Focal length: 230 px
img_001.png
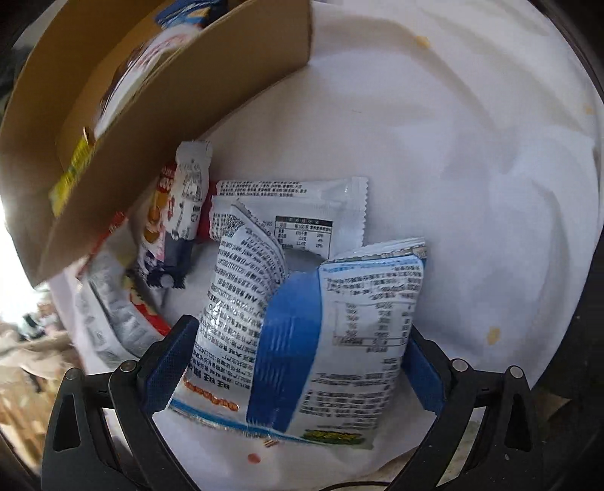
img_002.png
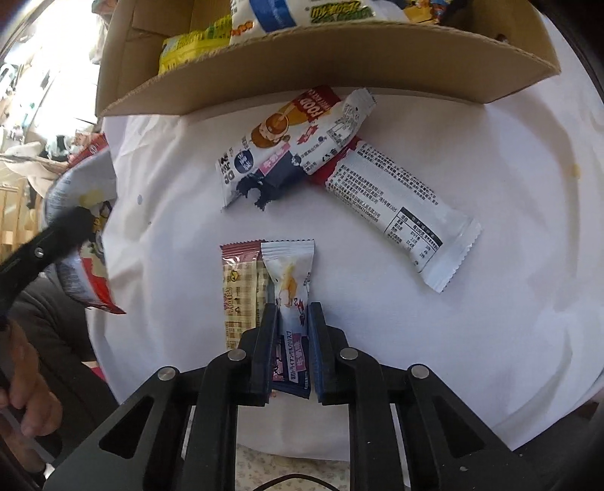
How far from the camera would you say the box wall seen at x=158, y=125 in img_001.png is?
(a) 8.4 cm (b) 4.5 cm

a

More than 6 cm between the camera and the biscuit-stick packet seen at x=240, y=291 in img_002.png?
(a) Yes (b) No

a

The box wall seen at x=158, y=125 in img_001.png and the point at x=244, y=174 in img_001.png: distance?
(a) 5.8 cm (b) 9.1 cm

a

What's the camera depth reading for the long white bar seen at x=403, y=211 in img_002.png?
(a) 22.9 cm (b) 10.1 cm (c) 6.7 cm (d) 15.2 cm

b

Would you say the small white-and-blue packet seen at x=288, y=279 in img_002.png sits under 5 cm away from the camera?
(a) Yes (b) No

b

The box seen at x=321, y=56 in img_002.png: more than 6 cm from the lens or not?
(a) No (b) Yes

b

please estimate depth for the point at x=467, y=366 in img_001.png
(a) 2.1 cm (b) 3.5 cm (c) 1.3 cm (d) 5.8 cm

d

